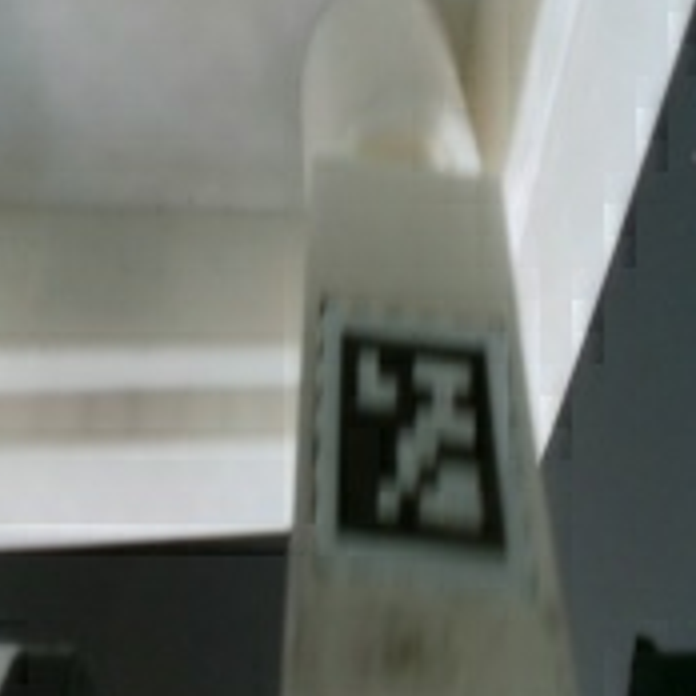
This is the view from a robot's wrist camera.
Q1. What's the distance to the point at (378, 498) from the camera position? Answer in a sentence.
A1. From the look of it, the point at (378, 498) is 0.085 m from the camera.

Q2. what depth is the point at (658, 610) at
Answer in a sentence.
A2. The z-distance from the camera to the point at (658, 610) is 0.266 m.

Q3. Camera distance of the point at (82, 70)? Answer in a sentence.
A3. The distance between the lens and the point at (82, 70) is 0.130 m.

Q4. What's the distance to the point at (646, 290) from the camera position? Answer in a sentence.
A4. From the viewpoint of this photo, the point at (646, 290) is 0.185 m away.

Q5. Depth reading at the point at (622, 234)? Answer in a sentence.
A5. In camera coordinates, the point at (622, 234) has a depth of 0.175 m.

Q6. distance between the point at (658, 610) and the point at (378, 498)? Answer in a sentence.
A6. A string stretched from the point at (658, 610) to the point at (378, 498) would measure 0.224 m.

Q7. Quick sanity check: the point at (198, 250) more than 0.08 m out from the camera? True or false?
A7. true

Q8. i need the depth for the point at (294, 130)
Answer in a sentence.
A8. The point at (294, 130) has a depth from the camera of 0.143 m.

